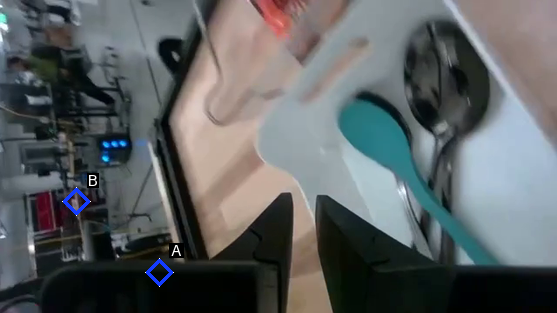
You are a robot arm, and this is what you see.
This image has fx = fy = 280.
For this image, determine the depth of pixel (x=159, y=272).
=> roughly 3 centimetres
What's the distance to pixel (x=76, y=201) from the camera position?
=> roughly 399 centimetres
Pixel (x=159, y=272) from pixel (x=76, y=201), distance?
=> roughly 492 centimetres
